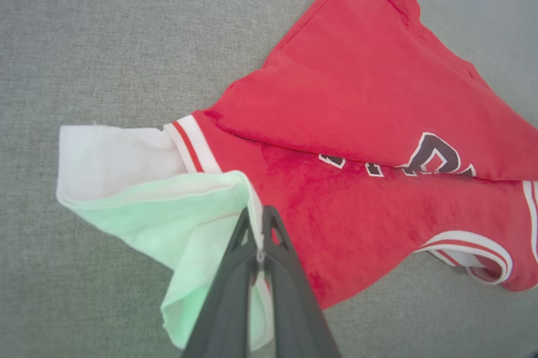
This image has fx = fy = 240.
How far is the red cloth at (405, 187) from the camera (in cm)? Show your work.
Actual size ≈ 24.1 cm
Opposite edges: (273, 50), (496, 282)
Size in the image = √((496 - 273)² + (282 - 50)²) = 322 px
Depth = focal length · actual size / size in the image = 240 · 24.1 / 322 = 18.0 cm
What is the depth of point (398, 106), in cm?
20.4
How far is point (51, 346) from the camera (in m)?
0.11
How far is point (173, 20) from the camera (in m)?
0.17
